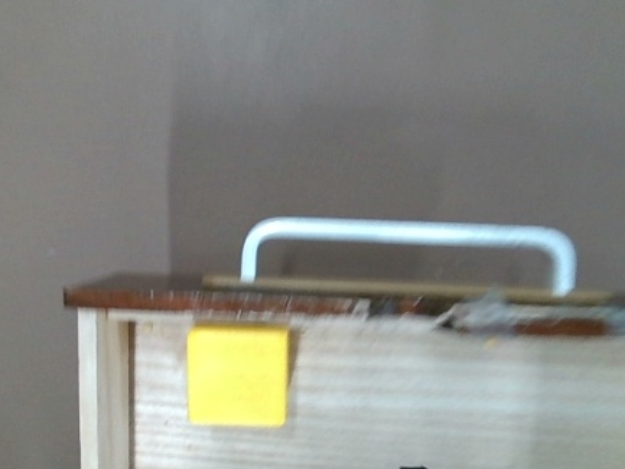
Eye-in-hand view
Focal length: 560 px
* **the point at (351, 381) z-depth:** 0.323 m.
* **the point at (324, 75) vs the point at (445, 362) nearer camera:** The point at (445, 362).
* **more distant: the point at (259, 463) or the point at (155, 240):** The point at (155, 240).
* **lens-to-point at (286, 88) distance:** 0.390 m.
